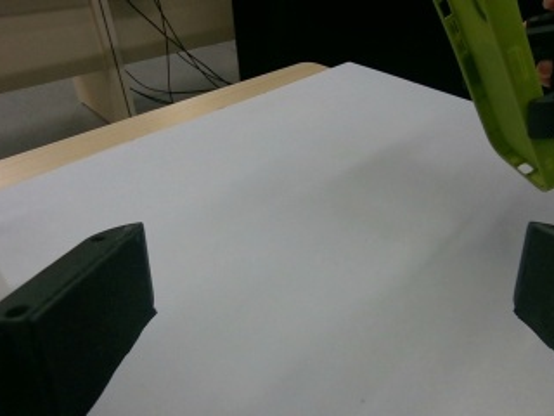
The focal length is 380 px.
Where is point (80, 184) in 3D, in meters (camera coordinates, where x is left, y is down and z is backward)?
(0.186, -0.022, -0.367)

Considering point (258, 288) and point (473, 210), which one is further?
point (473, 210)

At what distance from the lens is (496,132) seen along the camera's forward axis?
26.6 cm

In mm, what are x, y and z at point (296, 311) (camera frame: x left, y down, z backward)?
(-14, 70, -253)

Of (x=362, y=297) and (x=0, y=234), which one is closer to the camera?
(x=362, y=297)

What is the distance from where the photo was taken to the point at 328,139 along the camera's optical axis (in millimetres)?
437

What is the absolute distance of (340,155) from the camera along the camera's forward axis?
1.344ft

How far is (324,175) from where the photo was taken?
1.242 ft

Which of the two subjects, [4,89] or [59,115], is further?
[59,115]

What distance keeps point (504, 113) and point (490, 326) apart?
14.3cm

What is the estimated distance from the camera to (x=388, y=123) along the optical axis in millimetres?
469

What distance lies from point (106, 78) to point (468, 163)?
1.622 meters

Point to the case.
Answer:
[502,85]

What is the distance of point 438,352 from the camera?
228mm

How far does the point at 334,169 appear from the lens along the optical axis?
390 mm

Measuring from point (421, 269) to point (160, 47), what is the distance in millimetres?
1687

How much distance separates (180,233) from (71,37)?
1.468m

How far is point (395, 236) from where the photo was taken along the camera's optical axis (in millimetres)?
310

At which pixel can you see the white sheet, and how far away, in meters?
(326, 286), 0.270 meters
